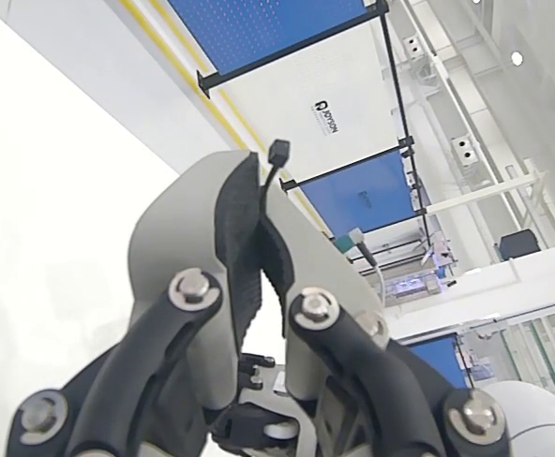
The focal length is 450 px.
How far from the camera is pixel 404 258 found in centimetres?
545.3

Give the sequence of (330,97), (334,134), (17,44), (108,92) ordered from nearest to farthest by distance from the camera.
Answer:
(17,44) → (108,92) → (330,97) → (334,134)

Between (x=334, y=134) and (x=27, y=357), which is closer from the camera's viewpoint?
(x=27, y=357)

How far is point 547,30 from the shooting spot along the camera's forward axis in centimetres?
518.3

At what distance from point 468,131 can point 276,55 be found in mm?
4017

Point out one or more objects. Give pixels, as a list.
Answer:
- black zip tie (278, 154)

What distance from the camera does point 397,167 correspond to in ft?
12.843

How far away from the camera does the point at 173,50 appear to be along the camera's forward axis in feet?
7.868

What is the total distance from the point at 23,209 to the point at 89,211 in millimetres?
73

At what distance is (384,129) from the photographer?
352.5 cm

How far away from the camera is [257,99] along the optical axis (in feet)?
9.842

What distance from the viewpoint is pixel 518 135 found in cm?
575.1

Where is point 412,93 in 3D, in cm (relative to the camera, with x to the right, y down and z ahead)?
(178.8, -180.1, 588.6)

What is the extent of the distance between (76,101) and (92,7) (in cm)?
152.6

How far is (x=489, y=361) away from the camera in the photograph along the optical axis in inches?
234.63

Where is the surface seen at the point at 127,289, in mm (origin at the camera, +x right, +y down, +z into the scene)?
(-130, 53, 389)

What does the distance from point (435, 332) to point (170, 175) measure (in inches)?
224.80

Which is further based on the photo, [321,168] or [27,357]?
[321,168]
